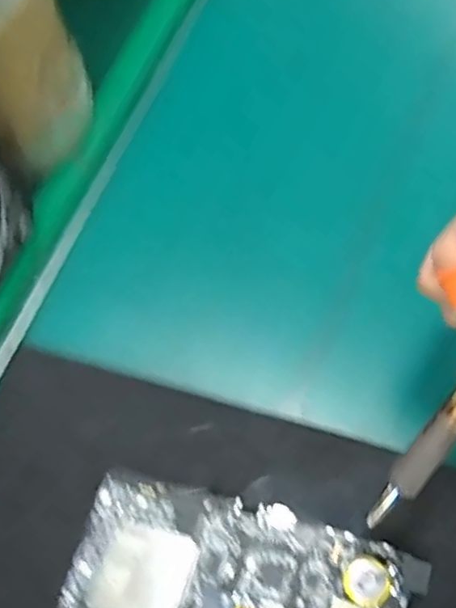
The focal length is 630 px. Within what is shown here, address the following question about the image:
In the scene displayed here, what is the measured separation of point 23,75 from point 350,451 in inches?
9.40

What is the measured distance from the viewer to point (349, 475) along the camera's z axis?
0.289m

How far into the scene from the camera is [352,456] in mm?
296

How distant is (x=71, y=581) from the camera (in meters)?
0.279

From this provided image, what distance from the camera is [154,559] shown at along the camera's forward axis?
0.278 metres

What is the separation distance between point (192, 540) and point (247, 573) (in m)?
0.030

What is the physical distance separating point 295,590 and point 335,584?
0.060 feet

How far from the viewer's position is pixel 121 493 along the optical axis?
294mm

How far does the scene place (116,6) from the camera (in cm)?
43.1

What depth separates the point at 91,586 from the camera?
0.277m

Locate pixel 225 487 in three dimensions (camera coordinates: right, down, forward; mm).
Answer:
(-1, 88, 290)

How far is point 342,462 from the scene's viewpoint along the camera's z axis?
0.964 feet

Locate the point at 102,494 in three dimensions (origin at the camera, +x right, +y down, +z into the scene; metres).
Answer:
(-0.059, 0.092, 0.296)

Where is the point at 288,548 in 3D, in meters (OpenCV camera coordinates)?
(0.028, 0.113, 0.274)

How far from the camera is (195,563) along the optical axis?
276 mm
